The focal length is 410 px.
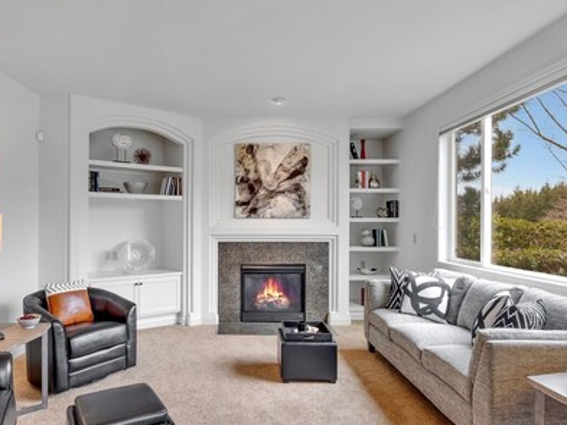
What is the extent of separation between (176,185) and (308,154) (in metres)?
1.70

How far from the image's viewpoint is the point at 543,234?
329 cm

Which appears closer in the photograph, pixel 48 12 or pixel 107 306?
pixel 48 12

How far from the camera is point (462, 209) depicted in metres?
4.32

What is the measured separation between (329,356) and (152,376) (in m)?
1.46

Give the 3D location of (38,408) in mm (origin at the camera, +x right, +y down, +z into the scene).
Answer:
(-1674, 1337, 2542)

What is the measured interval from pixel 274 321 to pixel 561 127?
3.35 meters

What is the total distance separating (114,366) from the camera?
320 cm

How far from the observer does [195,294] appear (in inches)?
193

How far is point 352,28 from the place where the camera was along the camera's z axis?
2802 millimetres

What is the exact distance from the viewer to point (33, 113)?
388cm

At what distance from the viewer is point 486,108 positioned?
3.72 meters

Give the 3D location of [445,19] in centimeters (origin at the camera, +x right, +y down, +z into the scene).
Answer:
(100, -122, 275)

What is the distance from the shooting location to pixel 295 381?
3.26 meters

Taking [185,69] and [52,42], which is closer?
[52,42]

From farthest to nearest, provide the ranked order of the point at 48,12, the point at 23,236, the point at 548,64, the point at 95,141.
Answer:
1. the point at 95,141
2. the point at 23,236
3. the point at 548,64
4. the point at 48,12

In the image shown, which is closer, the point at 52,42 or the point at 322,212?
the point at 52,42

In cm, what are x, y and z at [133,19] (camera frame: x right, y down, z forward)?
(-98, -124, 255)

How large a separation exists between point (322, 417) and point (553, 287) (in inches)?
71.4

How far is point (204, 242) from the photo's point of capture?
16.3 feet

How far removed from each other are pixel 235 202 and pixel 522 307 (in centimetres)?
326

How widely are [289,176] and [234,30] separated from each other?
2557mm

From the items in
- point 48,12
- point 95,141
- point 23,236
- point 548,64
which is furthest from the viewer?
point 95,141
